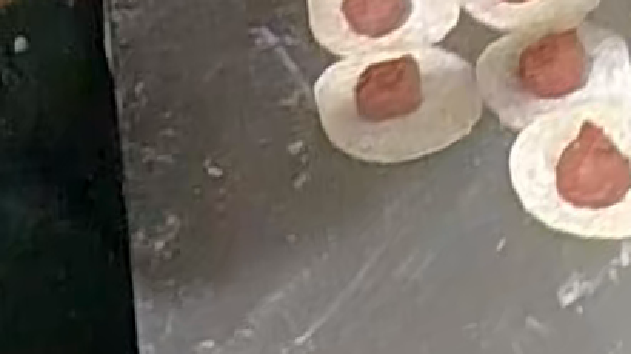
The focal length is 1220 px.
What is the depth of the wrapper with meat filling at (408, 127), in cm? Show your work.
Opposite edges: (314, 104), (482, 104)
True span ≈ 8.4 cm
Span in the image = 482 - 314 = 168 px
Depth = focal length × true span / span in the image = 1220 × 8.4 / 168 = 61.0 cm
